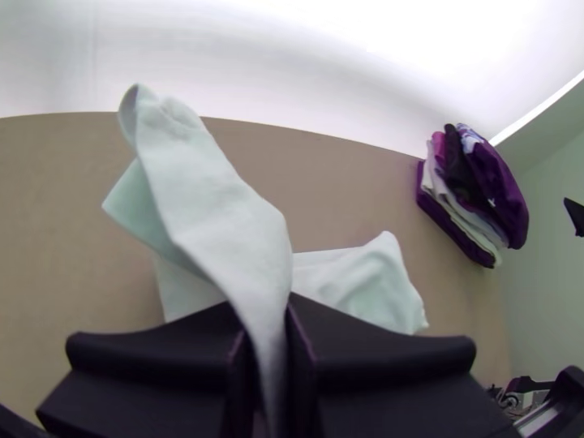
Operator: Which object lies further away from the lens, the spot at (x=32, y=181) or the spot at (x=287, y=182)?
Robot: spot at (x=287, y=182)
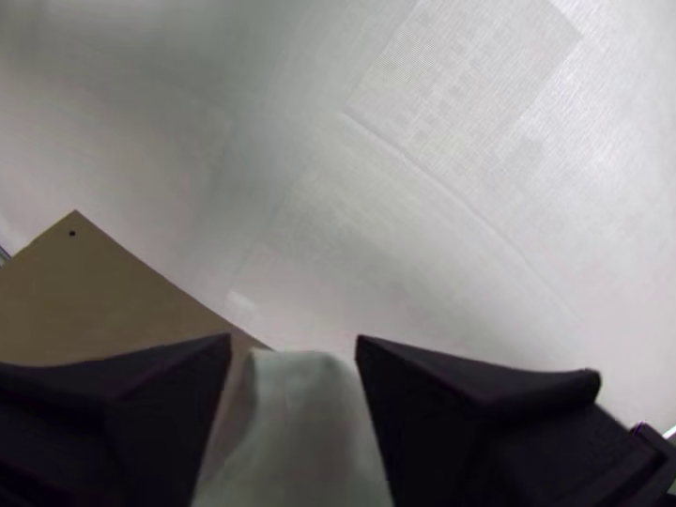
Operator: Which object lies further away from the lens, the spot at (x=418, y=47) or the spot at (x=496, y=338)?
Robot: spot at (x=496, y=338)
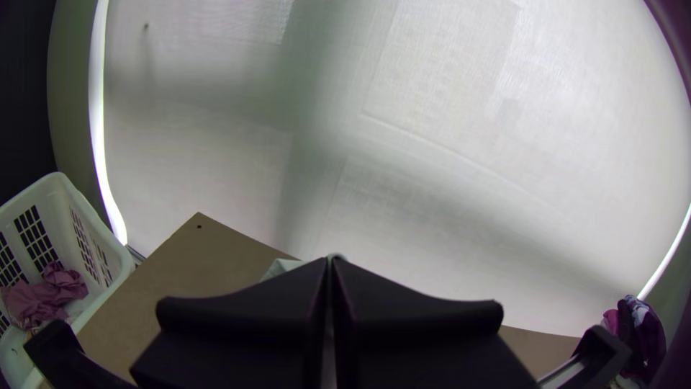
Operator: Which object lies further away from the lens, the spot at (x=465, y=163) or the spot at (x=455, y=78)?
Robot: spot at (x=465, y=163)
